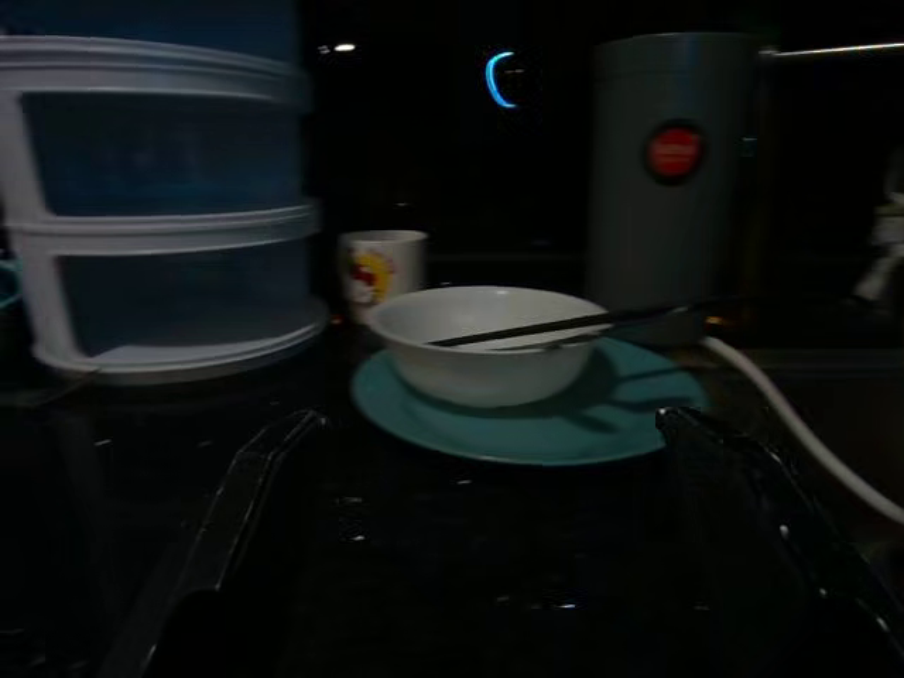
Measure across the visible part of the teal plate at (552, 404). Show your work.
True size ≈ 20.5 cm
Endpoints: (364, 414), (706, 396)
Size in the image = √((706 − 364)² + (414 − 396)²) = 342 px
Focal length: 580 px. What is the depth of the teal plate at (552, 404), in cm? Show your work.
Distance from the camera = focal length × true size / size in the image = 580 × 20.5 / 342 = 34.8 cm
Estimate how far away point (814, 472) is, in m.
0.307
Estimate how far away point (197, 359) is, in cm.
42.0
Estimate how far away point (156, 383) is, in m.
0.418
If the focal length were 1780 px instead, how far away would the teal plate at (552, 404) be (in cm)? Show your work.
Distance from the camera = focal length × true size / size in the image = 1780 × 20.5 / 342 = 106.7 cm
